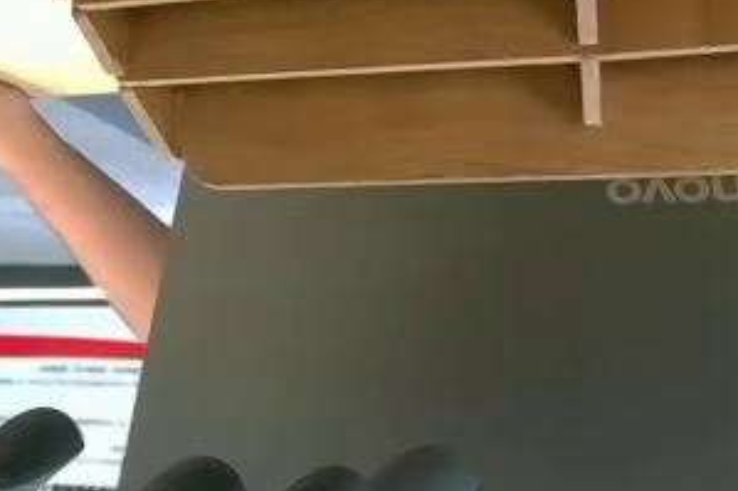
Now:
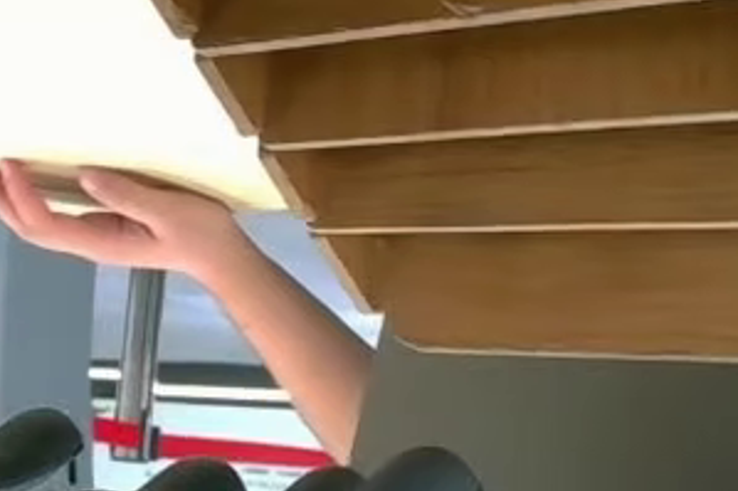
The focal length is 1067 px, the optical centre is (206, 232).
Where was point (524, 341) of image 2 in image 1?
[304, 174]
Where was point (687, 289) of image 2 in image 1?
[433, 124]
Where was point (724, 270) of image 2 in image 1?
[462, 106]
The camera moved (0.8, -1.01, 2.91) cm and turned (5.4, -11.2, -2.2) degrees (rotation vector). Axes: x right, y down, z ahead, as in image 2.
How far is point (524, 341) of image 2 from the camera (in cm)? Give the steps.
Match in image 1: (304, 174)
Lens distortion: small
Corrected for the turn = (304, 174) rotated by (-5.4, 11.2, 2.2) degrees = (521, 283)
Disparity in y = 283 - 341 = -58 px
Pixels from centre = 283 - 232 = 51 px
Depth = (focal length × move down - pixels from centre × move ahead) / disparity = (1067 × (-1.01) - 51 × 2.91) / (-58) = (-1077.67 - 148.41) / (-58) = -1226.08 / (-58) = 21.1 cm
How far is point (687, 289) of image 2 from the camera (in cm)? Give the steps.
Match in image 1: (433, 124)
Lens distortion: small
Corrected for the turn = (433, 124) rotated by (-5.4, 11.2, 2.2) degrees = (664, 235)
Disparity in y = 235 - 289 = -54 px
Pixels from centre = 235 - 232 = 3 px
Depth = (focal length × move down - pixels from centre × move ahead) / disparity = (1067 × (-1.01) - 3 × 2.91) / (-54) = (-1077.67 - 8.73) / (-54) = -1086.4 / (-54) = 20.1 cm
